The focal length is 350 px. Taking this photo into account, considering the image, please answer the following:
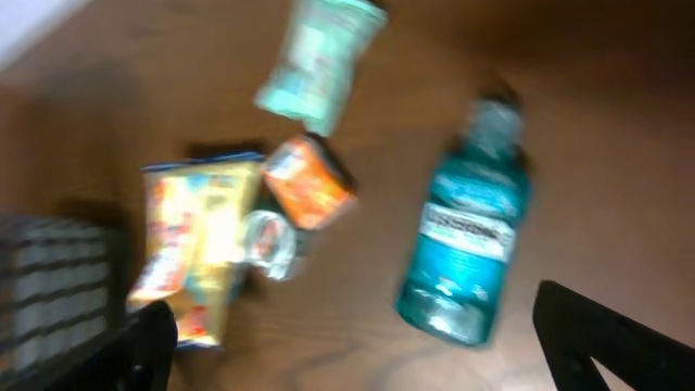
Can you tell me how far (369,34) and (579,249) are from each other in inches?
9.68

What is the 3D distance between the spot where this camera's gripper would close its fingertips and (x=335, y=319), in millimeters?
254

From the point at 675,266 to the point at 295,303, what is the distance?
299mm

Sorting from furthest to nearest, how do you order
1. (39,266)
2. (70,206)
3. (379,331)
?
1. (70,206)
2. (39,266)
3. (379,331)

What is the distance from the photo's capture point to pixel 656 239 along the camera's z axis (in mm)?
229

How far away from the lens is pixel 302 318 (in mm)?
350

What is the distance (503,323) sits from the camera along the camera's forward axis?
269mm

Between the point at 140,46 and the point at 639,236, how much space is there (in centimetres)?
58.0

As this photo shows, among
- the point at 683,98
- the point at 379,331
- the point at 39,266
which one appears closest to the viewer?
the point at 683,98

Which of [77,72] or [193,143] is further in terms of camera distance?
[77,72]

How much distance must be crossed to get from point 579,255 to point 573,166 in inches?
2.50

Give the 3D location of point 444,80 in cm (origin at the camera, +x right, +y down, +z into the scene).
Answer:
(8.4, -9.4, 29.3)

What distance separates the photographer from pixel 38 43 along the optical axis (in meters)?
0.603

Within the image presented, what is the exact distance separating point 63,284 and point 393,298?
14.61 inches

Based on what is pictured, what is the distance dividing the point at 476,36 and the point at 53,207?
66.1cm

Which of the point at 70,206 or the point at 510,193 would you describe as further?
the point at 70,206

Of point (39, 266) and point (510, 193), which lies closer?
point (510, 193)

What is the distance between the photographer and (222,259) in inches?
14.24

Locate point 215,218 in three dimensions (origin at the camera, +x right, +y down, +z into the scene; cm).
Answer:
(-12.5, 2.4, 34.2)

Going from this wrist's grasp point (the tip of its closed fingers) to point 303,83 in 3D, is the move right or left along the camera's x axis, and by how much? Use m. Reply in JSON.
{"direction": "left", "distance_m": 0.037}

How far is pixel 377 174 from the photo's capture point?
1.041 feet

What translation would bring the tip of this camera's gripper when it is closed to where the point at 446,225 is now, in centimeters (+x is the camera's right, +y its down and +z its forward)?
(7.5, -1.2, 16.3)

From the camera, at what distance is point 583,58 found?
0.250 meters

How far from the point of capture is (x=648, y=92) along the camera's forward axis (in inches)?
9.14

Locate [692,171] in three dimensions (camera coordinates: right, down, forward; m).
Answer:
(0.220, -0.014, 0.221)

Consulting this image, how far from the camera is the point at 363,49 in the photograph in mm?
325

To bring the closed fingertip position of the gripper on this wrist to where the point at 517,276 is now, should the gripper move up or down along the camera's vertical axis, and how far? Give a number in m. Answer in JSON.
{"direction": "down", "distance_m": 0.028}
